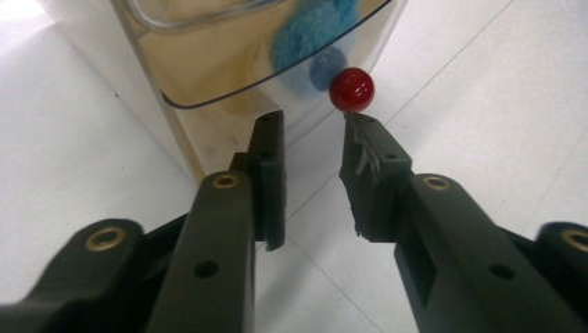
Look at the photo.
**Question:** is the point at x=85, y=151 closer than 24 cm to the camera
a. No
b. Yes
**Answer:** b.

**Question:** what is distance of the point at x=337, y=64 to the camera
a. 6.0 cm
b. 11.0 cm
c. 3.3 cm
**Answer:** b.

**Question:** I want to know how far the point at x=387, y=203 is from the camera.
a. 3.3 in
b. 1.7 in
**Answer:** a.

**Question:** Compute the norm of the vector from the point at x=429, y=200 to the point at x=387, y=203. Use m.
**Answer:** 0.014 m

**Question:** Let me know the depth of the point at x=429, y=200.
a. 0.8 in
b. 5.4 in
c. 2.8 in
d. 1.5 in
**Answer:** c.

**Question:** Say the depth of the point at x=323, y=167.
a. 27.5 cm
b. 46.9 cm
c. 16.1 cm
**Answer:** c.

